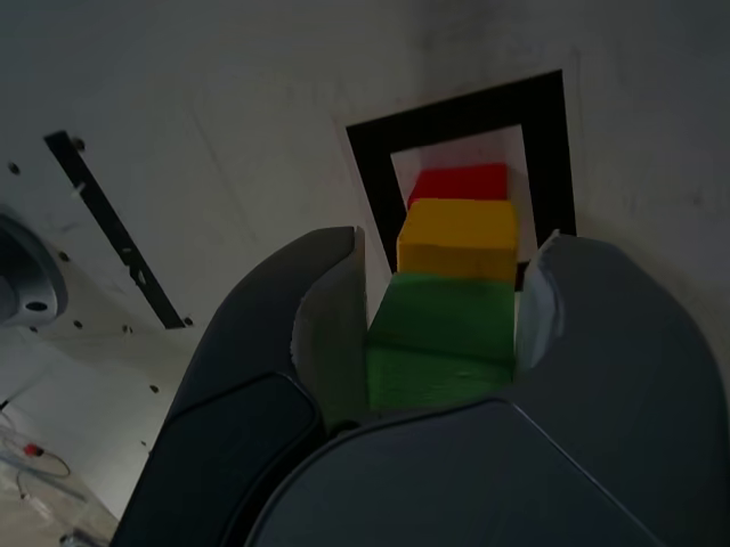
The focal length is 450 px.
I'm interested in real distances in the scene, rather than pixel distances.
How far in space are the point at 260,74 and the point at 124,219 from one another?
0.143 meters

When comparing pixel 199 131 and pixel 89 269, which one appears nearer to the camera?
pixel 199 131

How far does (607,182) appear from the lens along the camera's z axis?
198mm

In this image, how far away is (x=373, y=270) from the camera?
0.844ft

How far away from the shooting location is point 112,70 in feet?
0.767

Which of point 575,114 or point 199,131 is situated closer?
point 575,114

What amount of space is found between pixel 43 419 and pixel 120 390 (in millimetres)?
157

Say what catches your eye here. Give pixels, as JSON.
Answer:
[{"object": "green cube", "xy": [444, 343]}]

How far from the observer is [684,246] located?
20.3 centimetres

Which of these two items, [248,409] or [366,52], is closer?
[248,409]

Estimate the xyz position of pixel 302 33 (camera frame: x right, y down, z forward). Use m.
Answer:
(-0.027, -0.108, 0.199)

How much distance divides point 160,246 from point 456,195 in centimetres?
19.9

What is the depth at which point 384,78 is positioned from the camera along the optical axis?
20.0cm

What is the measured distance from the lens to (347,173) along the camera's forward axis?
0.229 meters

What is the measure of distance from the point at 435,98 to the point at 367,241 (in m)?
0.083

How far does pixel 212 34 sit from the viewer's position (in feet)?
0.688

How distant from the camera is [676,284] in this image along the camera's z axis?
0.213m

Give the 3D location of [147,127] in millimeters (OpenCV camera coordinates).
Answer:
(-120, -82, 247)
